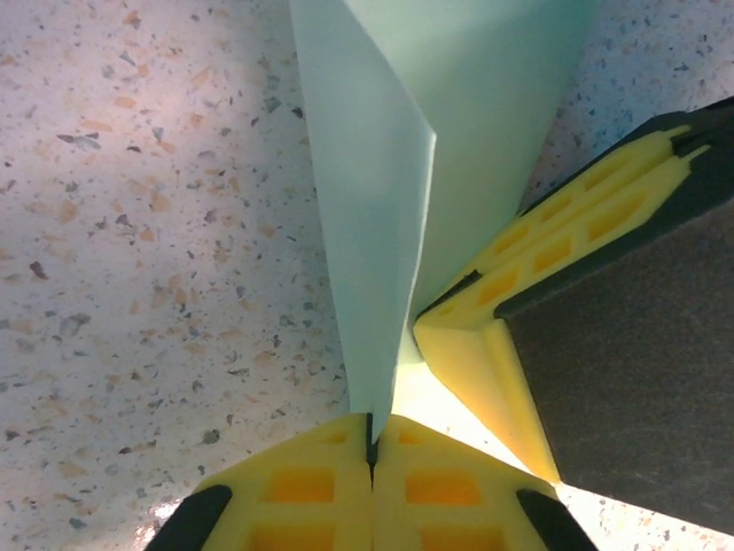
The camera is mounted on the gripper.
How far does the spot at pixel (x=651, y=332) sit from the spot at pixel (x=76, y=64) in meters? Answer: 0.107 m.
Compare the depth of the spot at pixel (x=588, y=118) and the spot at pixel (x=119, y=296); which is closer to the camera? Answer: The spot at pixel (x=119, y=296).
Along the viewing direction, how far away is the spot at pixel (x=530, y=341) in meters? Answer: 0.070 m.
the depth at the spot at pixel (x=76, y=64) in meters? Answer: 0.082 m.
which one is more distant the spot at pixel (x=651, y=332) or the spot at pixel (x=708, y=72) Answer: The spot at pixel (x=708, y=72).
